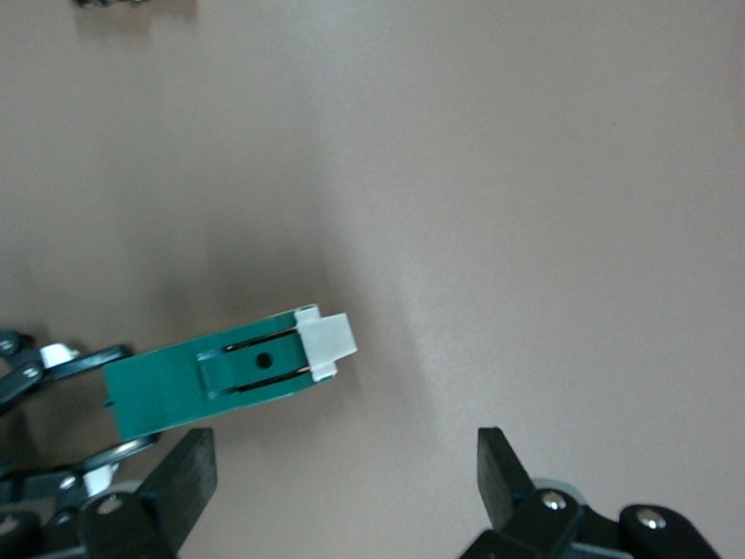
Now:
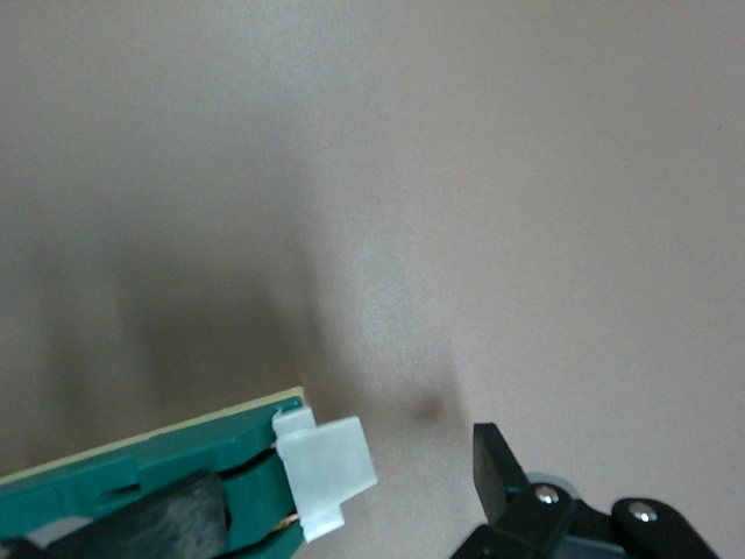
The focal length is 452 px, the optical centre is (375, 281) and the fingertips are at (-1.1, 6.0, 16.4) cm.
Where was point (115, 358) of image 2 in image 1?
[206, 286]
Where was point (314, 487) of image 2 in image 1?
[318, 350]
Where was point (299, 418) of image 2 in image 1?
[310, 312]
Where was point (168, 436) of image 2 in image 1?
[237, 329]
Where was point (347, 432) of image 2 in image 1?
[339, 321]
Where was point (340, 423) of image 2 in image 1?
[335, 316]
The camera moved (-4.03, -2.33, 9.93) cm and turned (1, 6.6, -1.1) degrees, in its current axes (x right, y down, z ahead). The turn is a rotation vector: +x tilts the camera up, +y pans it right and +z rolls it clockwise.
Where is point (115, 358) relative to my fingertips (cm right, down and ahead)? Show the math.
Match in image 1: (206, 286)
Lens distortion: small
With the camera's turn undone = (206, 286) rotated by (-1, -6.6, 1.1) degrees = (143, 290)
Shift in y = 290 − 358 = -68 px
Pixels from centre = 290 − 281 = 9 px
Depth = (focal length × move down − pixels from centre × move ahead) ÷ shift = (452 × (-2.33) − 9 × 9.93) ÷ (-68) = (-1053.16 − 89.37) ÷ (-68) = -1142.53 ÷ (-68) = 16.8 cm
Right of the camera = (x − centre x) × depth ÷ focal length = (115 − 375) × 16.8 ÷ 452 = -9.7 cm
Down from the camera = (y − centre y) × depth ÷ focal length = (358 − 281) × 16.8 ÷ 452 = 2.9 cm
Offset = (right, down, depth) − fingertips = (-9.7, 2.9, 16.8) − (-1.1, 6.0, 16.4) = (-8.6, -3.1, 0.4) cm
Between the fingers? no
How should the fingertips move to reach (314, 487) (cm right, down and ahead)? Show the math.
Match in image 1: (318, 350)
Lens distortion: small
With the camera's turn undone = (318, 350) rotated by (-1, -6.6, 1.1) degrees = (262, 358)
Shift in y = 358 − 487 = -129 px
Pixels from centre = 358 − 281 = 77 px
Depth = (focal length × move down − pixels from centre × move ahead) ÷ shift = (452 × (-2.33) − 77 × 9.93) ÷ (-129) = (-1053.16 − 764.61) ÷ (-129) = -1817.77 ÷ (-129) = 14.1 cm
Right of the camera = (x − centre x) × depth ÷ focal length = (314 − 375) × 14.1 ÷ 452 = -1.9 cm
Down from the camera = (y − centre y) × depth ÷ focal length = (487 − 281) × 14.1 ÷ 452 = 6.4 cm
Offset = (right, down, depth) − fingertips = (-1.9, 6.4, 14.1) − (-1.1, 6.0, 16.4) = (-0.8, 0.4, -2.3) cm
Between the fingers? yes
